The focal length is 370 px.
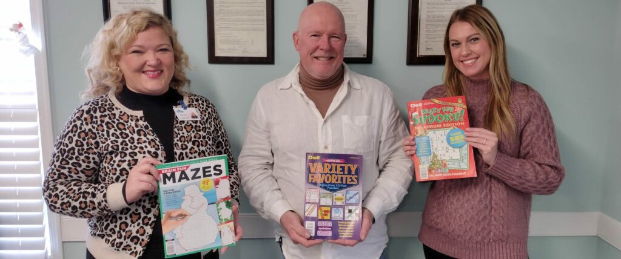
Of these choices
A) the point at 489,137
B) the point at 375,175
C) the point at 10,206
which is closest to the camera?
the point at 489,137

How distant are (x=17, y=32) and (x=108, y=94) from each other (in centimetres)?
96

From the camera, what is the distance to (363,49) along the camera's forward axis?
2115 millimetres

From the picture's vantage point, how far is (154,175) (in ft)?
4.40

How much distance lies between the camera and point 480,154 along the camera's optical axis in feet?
5.32

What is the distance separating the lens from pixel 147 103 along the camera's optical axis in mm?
1492

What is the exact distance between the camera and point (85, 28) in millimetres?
2062

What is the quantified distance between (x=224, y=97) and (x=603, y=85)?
7.35 ft

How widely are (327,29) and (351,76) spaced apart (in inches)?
10.8

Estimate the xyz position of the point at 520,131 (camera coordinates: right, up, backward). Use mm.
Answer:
(909, -9, -1588)

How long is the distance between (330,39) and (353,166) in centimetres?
60

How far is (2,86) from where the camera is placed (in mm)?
2057

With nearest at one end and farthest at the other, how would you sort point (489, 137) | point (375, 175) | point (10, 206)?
point (489, 137) < point (375, 175) < point (10, 206)

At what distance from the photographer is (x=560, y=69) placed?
216cm

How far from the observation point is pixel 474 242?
1604 mm

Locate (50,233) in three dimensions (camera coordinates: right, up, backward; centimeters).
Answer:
(-154, -62, -217)

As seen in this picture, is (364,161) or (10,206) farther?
(10,206)

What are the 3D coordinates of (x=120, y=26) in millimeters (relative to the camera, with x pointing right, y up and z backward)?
(-741, 403, -1427)

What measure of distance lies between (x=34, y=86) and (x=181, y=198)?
4.54 feet

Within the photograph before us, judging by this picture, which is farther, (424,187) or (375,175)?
(424,187)

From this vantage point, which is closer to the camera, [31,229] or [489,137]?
[489,137]

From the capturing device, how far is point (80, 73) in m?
2.10

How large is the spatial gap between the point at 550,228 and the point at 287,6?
6.82 feet
